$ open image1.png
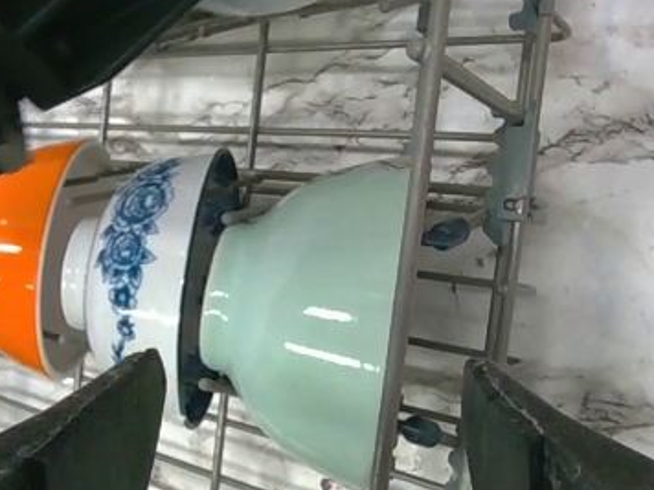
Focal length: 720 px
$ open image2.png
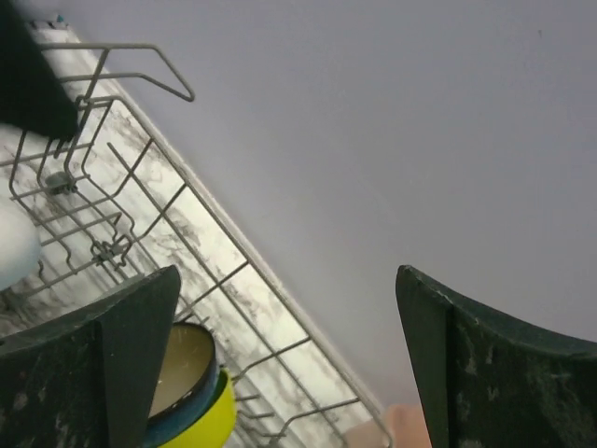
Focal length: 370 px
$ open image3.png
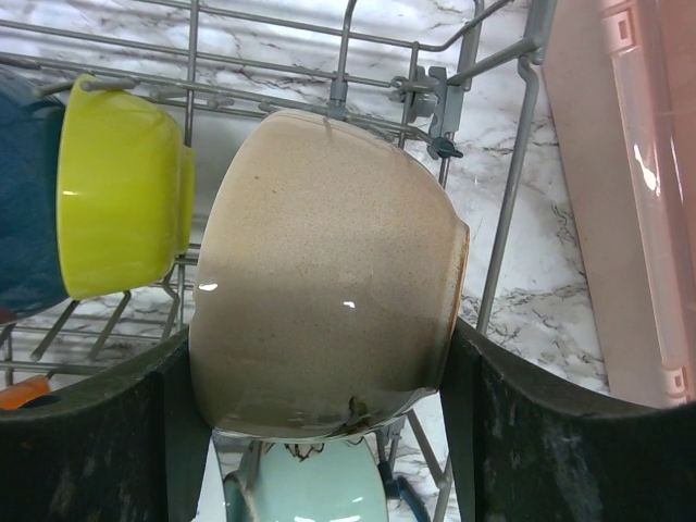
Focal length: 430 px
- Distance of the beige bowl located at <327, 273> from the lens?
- 104 mm
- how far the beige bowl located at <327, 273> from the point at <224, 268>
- 24 mm
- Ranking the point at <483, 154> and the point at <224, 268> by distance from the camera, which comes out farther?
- the point at <483, 154>
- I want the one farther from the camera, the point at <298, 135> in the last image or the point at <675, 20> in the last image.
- the point at <675, 20> in the last image
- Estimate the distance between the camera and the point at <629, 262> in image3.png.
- 270 mm
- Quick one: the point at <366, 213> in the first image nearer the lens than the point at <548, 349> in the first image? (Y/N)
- Y
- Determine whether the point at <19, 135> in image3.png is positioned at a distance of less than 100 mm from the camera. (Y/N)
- N
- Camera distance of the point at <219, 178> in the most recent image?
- 304 mm
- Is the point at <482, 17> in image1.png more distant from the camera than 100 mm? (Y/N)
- Y
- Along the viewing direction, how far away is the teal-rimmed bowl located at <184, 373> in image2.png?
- 340 mm
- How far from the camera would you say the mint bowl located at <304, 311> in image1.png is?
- 218 mm
